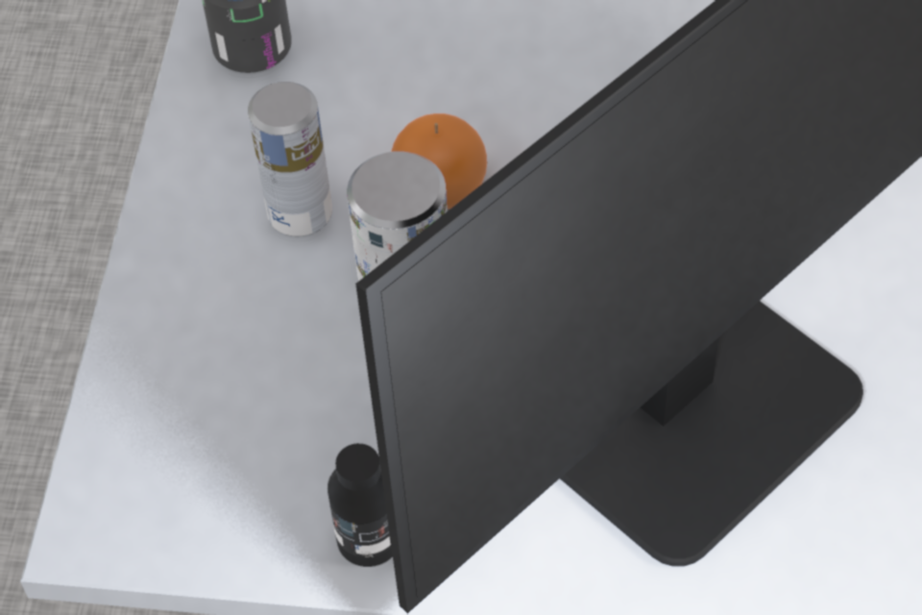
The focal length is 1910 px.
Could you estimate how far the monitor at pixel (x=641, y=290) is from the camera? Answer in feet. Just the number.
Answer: 3.9
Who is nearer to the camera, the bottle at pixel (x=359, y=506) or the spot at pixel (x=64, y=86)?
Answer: bottle at pixel (x=359, y=506)
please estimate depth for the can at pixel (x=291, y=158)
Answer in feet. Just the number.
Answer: 4.8
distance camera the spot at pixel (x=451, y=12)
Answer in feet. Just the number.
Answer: 5.5
